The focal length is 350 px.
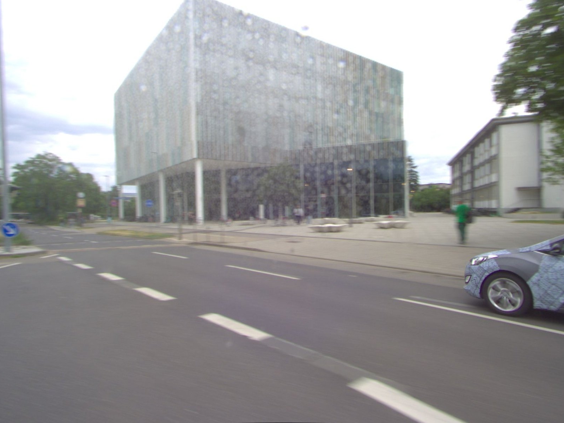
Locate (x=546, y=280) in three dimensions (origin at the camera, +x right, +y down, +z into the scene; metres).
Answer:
(3.61, 0.90, 4.73)

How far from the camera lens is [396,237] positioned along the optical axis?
1801 cm

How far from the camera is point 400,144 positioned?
4674 cm

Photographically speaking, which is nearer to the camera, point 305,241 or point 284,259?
point 284,259

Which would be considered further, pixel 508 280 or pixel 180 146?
pixel 180 146

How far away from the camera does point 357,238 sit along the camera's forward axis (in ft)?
59.2

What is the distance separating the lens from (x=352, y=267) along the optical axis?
10456 mm

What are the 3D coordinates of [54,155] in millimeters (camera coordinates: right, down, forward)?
(-51839, -12191, 78955)

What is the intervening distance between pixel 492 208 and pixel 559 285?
46.5 meters

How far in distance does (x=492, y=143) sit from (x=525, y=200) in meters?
8.52

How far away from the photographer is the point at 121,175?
75.8 meters

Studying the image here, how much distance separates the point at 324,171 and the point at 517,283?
4581cm

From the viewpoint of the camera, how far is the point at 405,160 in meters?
47.2

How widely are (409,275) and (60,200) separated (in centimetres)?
8788

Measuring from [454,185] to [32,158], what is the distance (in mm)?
94404

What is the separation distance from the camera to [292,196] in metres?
32.3

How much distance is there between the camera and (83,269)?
10343 mm

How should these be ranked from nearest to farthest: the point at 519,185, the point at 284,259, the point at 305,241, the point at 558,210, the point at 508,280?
the point at 508,280
the point at 284,259
the point at 305,241
the point at 558,210
the point at 519,185

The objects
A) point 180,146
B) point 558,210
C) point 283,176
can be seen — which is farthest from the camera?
point 180,146

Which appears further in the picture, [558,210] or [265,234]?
[558,210]

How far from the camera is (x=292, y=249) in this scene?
1524 centimetres

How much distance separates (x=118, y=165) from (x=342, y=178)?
53.6 metres

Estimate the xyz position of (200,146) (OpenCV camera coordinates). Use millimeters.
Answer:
(-10287, -7846, 43813)
